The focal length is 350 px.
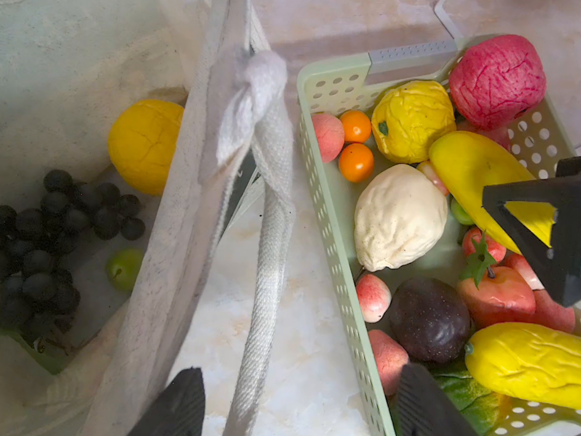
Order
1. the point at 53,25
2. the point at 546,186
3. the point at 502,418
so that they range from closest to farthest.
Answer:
the point at 546,186
the point at 53,25
the point at 502,418

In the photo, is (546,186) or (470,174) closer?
(546,186)

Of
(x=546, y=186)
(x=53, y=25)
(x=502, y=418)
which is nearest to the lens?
(x=546, y=186)

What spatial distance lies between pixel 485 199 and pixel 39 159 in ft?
1.05

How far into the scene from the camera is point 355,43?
1.212ft

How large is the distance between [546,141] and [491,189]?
112 mm

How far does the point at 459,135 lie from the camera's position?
0.905 feet

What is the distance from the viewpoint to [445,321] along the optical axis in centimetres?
26.2

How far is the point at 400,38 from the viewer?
0.38 m

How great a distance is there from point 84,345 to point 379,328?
0.753 feet

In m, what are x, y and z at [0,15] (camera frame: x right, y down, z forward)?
(-0.167, -0.109, 0.198)

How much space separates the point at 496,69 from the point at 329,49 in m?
0.17

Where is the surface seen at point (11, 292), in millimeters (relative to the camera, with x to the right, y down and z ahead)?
(-176, 43, 231)

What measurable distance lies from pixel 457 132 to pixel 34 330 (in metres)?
0.33

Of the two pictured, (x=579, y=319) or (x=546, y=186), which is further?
(x=579, y=319)

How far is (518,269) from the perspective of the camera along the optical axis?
0.29m

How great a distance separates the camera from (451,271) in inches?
12.78

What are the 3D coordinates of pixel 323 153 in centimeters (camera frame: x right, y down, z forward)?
(3.0, -5.5, 31.1)

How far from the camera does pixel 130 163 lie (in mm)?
258

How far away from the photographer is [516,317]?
0.28m

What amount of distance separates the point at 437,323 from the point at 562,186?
0.12m

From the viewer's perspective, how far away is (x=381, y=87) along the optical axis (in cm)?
30.3

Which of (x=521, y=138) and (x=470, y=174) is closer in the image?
(x=470, y=174)
